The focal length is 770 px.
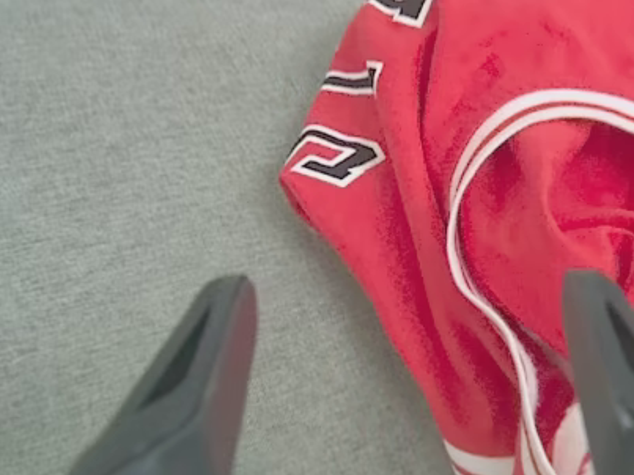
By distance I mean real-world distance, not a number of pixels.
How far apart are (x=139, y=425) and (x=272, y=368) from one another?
6.23 inches

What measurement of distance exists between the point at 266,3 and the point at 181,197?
10.5 cm

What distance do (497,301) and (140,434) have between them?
0.14m

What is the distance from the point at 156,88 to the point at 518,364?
0.17m

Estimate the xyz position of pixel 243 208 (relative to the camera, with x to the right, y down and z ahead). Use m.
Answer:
(-0.024, -0.010, 0.268)

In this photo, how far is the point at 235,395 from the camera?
9.5 centimetres

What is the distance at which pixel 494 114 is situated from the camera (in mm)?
212

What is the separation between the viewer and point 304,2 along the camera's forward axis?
328 mm

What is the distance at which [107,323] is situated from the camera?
24.5 cm

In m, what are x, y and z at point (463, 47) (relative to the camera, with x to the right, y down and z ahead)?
(0.044, -0.058, 0.228)

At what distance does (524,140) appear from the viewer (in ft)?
0.66

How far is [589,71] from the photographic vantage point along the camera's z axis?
217 mm

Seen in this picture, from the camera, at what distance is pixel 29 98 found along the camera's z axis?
0.29 metres

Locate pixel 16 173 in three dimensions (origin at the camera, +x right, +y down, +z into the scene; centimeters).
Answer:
(-9.9, -2.2, 27.0)

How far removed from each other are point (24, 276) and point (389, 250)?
0.11 metres

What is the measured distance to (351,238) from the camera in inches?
9.31

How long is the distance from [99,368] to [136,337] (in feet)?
0.04

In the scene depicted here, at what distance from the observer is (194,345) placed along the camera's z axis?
9.5 cm
